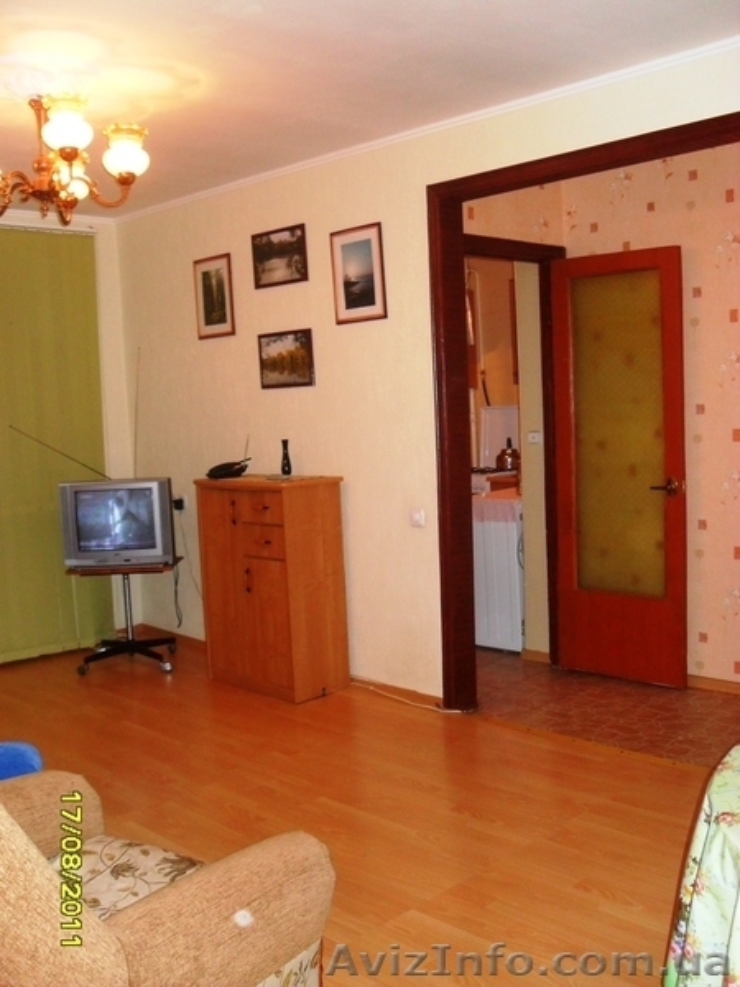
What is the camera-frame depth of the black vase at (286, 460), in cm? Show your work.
Edges: (286, 438), (286, 476)
True span parallel to the image plane ≈ 18.8 cm
Span in the image = 476 − 438 = 38 px
Focal length ≈ 1000 px
Distance = focal length × true span ÷ span in the image = 1000 × 18.8 ÷ 38 = 494.7 cm
